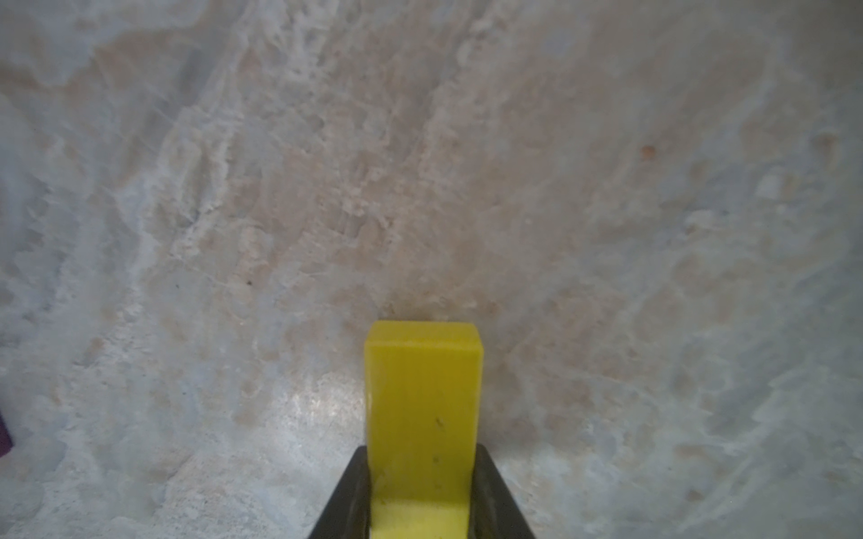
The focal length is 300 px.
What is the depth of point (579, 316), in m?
0.088
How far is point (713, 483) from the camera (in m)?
0.101
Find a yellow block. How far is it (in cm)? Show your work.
Position in the image: (424, 358)
Opposite edges: (366, 430), (476, 430)
Size in pixels = 476 - 366 = 110 px
Real size ≈ 2.8 cm
Depth = focal length * real size / size in pixels = 300 * 2.8 / 110 = 7.6 cm
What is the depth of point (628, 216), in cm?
8.0
